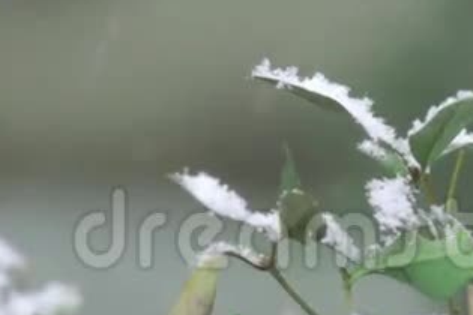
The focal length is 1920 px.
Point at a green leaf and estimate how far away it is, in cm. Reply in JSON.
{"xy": [430, 261], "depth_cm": 42.5}
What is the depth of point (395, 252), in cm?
42.9
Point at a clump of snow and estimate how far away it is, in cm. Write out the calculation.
Pixel: (340, 99)
Edge pixels: (263, 60), (415, 162)
Size in pixels = sqrt((415 - 263)^2 + (162 - 60)^2) = 183 px
Physical size ≈ 4.4 cm
Distance = focal length * physical size / size in pixels = 1920 * 4.4 / 183 = 46.2 cm
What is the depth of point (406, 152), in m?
0.461
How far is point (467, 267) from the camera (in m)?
0.422
